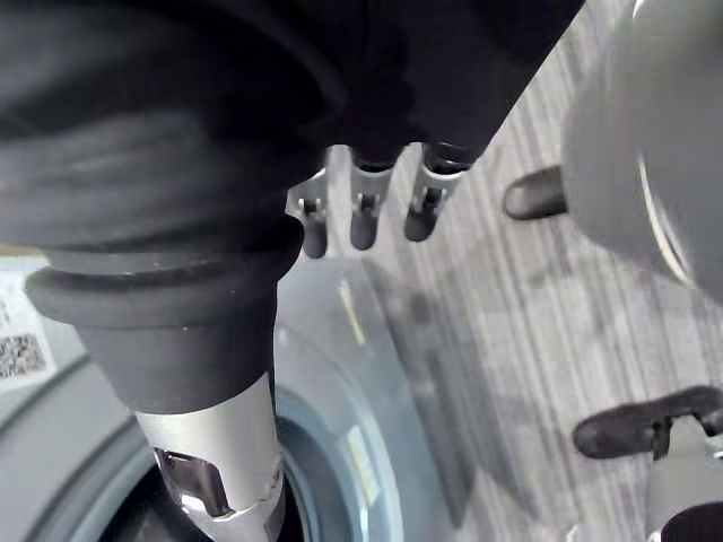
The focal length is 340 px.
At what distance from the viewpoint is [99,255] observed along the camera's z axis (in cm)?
4.9

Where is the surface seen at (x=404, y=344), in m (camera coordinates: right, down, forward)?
(0.087, 0.098, 0.552)

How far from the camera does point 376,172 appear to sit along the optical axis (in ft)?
0.441

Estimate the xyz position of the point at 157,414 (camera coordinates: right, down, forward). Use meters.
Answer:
(-0.039, 0.026, 0.069)

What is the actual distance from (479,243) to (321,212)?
1.589 feet

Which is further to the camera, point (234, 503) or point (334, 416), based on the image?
point (334, 416)

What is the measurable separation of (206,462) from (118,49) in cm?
7.8

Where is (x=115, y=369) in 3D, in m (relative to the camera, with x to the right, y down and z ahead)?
(-0.044, 0.016, 0.063)

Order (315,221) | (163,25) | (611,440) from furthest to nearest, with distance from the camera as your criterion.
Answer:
(611,440) > (315,221) > (163,25)

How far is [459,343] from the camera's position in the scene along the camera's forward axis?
23.99 inches

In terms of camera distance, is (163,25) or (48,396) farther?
(48,396)

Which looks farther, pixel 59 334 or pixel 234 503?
pixel 59 334

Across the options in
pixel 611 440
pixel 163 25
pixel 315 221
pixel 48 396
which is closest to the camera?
pixel 163 25

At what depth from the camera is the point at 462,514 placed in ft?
2.034

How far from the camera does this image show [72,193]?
41 mm

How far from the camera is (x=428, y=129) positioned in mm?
84

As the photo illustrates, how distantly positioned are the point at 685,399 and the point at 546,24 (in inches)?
25.09

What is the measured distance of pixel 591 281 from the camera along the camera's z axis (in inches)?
19.93

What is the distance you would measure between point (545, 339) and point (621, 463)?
219 millimetres

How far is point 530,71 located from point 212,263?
0.083 metres

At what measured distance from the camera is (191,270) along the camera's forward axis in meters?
0.055

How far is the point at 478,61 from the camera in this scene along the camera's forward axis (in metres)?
0.060

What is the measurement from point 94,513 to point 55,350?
0.093 meters
